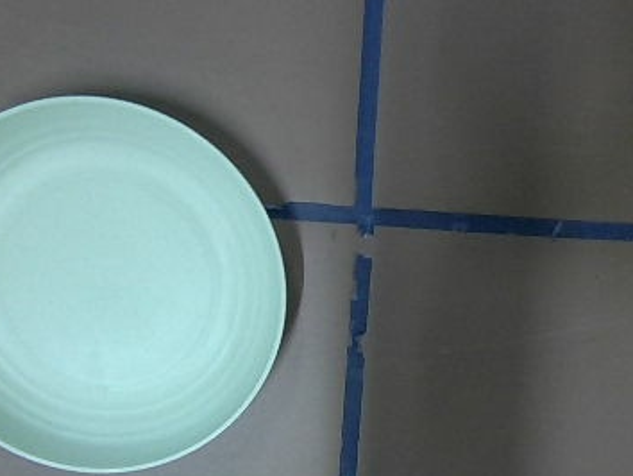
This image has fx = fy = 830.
In the real scene, the point at 83,297 and the point at 67,4 are separated by 15.4 cm, point to point.
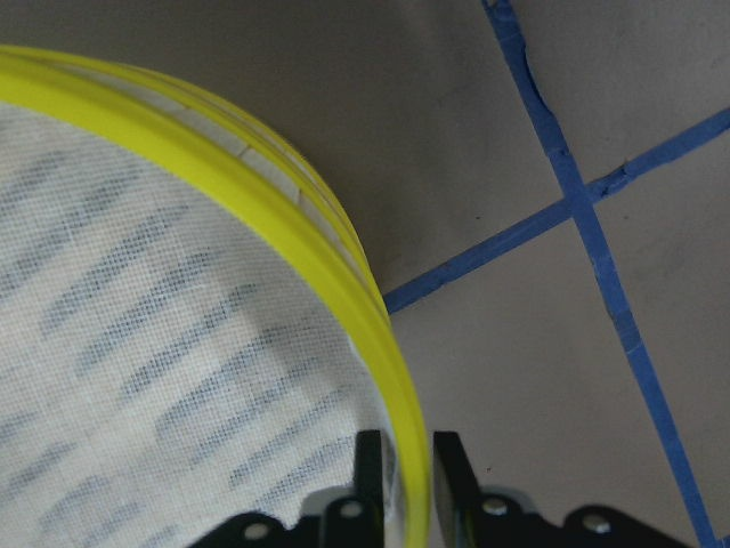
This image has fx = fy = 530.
In the real scene, the point at 525,256 and the point at 395,308 are separated by 6.4 cm, point to point.
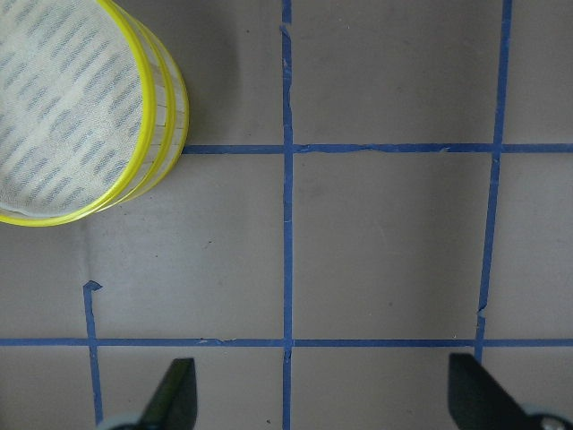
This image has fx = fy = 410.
In the real scene, the point at 503,365 and the point at 177,249 are separated by 43.0 cm, point to point.
